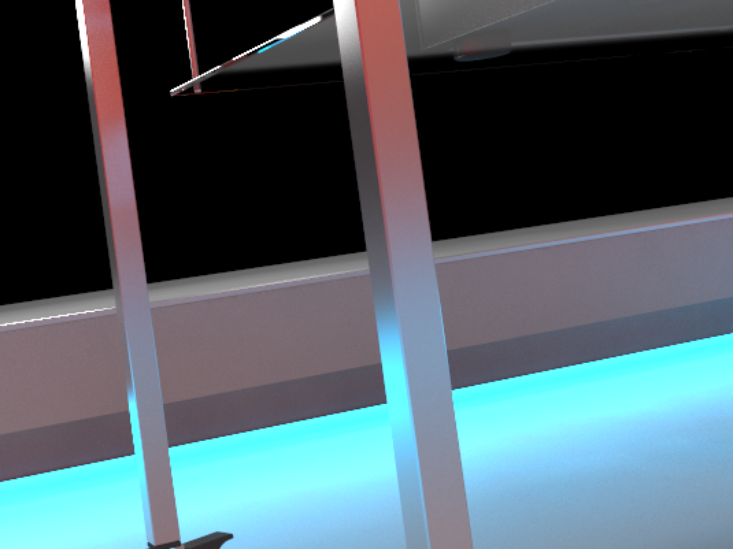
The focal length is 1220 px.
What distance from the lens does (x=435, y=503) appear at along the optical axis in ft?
1.99

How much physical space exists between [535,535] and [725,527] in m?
0.18

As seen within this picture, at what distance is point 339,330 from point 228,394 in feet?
0.84

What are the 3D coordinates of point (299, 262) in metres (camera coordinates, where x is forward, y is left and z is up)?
(2.73, 0.15, 0.03)

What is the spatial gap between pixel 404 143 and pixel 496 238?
1.99 metres

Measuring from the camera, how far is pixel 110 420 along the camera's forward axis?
1971mm

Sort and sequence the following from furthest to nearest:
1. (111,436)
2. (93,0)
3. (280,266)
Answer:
(280,266), (111,436), (93,0)

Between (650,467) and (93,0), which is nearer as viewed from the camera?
(93,0)

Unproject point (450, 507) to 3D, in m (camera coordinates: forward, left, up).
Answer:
(0.61, -0.04, -0.11)

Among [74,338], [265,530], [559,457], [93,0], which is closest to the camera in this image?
[93,0]

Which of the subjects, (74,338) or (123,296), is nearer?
(123,296)

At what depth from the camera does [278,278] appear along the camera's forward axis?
2.07m

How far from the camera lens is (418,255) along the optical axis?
1.98 ft

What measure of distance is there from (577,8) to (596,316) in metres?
1.29

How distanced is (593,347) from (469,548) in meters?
1.82

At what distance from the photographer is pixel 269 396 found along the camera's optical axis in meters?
2.10

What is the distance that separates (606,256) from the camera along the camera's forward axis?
2.16 m

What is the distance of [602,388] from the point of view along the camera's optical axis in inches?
81.5

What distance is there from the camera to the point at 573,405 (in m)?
1.94

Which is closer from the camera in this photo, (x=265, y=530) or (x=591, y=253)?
(x=265, y=530)

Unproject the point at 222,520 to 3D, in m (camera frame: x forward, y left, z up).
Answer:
(1.46, 0.17, -0.29)

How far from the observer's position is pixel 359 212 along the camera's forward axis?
9.33 ft

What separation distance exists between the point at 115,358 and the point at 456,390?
0.71 m
